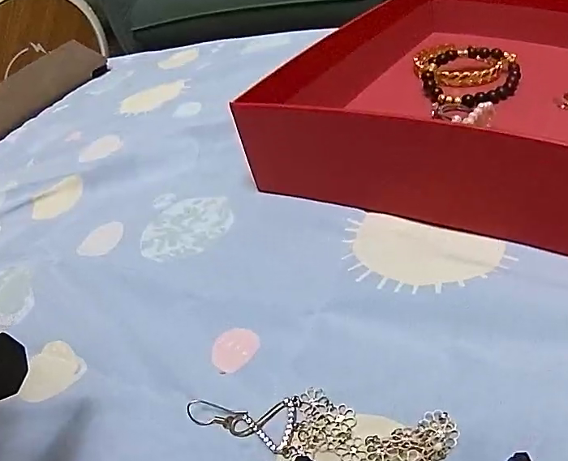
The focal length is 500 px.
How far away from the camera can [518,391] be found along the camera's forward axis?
0.131 meters

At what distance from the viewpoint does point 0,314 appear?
0.793 ft

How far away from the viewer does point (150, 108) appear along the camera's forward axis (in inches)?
15.58

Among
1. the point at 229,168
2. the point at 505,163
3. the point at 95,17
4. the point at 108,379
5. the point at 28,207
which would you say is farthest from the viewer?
the point at 95,17

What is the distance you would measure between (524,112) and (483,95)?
0.026 metres

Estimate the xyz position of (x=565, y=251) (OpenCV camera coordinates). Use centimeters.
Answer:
(10.3, 0.5, 16.5)

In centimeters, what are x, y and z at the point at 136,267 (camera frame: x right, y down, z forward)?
(-7.0, 1.5, 23.1)

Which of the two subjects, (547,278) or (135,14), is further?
(135,14)

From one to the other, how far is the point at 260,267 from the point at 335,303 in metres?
0.041

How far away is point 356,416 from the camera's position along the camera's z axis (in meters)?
0.141

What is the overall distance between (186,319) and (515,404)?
0.416ft

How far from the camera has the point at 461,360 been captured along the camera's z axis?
0.145 metres

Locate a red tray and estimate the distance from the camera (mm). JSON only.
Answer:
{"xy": [490, 191], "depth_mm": 170}

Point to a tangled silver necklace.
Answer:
(407,450)

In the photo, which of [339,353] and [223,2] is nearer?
[339,353]

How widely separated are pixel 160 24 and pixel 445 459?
1.268 meters

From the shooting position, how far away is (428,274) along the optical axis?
0.579ft

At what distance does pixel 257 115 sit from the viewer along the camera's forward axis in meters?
0.212

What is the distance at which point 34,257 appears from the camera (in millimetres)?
273
